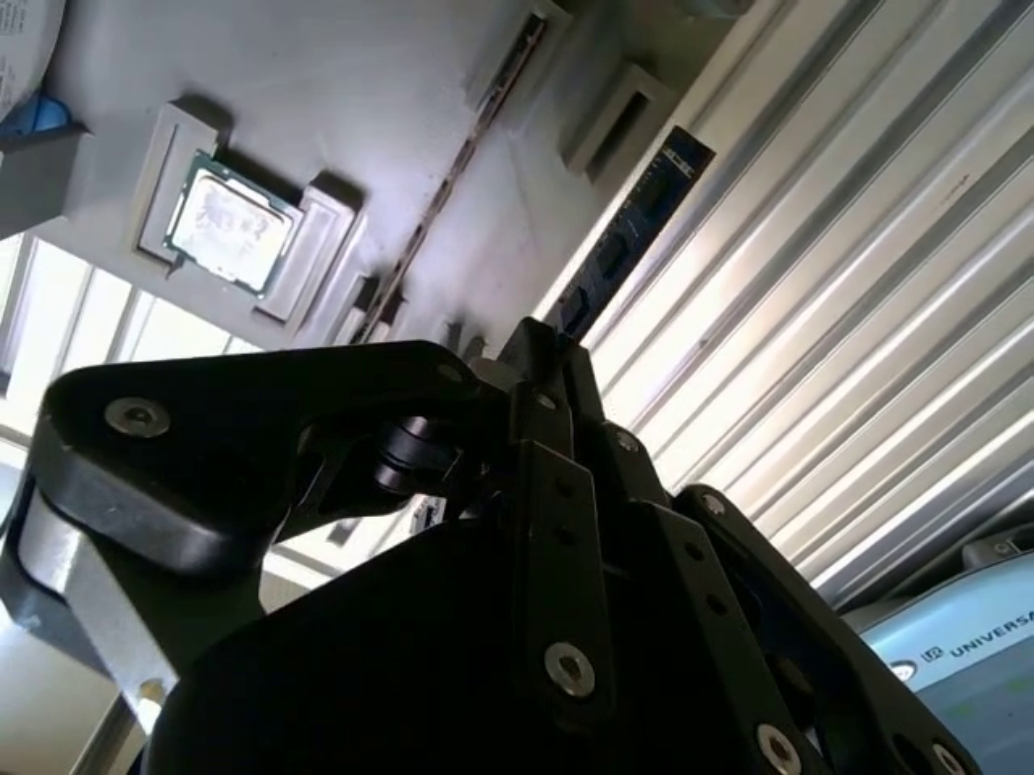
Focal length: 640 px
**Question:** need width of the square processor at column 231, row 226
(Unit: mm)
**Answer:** 37 mm.

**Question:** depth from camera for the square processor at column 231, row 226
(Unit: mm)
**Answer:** 211 mm.

